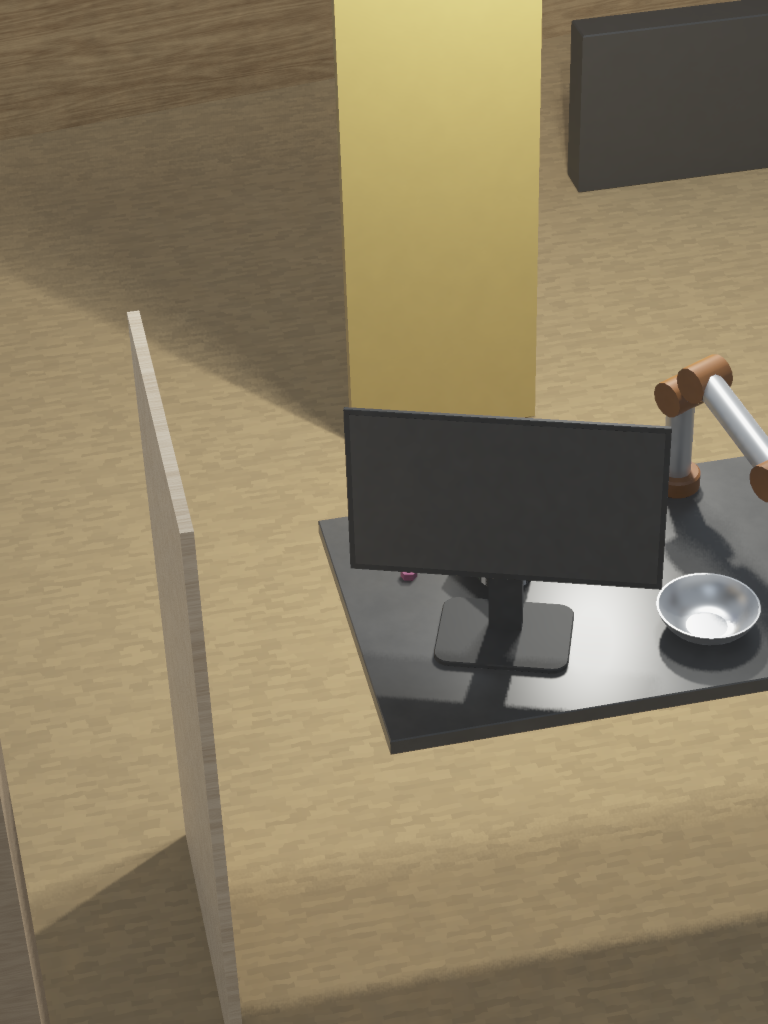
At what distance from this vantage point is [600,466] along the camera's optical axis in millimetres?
3409

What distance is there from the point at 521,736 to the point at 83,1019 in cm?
108.8

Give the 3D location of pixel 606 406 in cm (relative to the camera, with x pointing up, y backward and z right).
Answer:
(26.0, -546.1, 54.9)

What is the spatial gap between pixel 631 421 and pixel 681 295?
0.61 m

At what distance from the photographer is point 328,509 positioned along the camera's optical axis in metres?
5.15

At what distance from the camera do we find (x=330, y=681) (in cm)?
466.1

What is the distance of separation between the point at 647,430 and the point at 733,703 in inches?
53.51

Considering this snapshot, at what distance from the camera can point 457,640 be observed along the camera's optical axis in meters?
3.63

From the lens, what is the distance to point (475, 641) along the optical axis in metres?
3.62

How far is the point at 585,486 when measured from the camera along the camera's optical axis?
3.44 metres

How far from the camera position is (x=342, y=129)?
486.1 centimetres

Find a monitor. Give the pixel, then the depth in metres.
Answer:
(507, 518), 3.495 metres

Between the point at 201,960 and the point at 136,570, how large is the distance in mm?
1183

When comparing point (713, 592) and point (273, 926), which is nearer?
point (713, 592)

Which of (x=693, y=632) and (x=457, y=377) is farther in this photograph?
(x=457, y=377)

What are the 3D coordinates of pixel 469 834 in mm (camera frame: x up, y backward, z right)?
(-625, -4288, 166)

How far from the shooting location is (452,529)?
352.4cm
